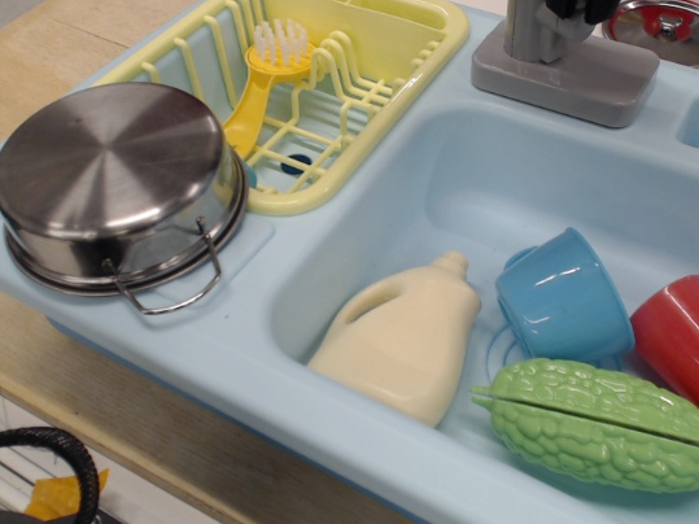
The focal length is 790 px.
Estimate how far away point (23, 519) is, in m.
0.258
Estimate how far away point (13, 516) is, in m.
0.259
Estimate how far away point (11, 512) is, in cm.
26.0
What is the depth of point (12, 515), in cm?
25.9
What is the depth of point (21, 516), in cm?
25.9
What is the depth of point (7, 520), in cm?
25.8
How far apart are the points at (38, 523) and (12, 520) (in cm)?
0.9
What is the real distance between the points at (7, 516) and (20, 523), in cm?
0.6
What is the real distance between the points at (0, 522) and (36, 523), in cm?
1.2
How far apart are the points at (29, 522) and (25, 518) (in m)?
0.002
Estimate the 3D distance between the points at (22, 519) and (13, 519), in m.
0.003
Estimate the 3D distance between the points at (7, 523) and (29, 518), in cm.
0.7
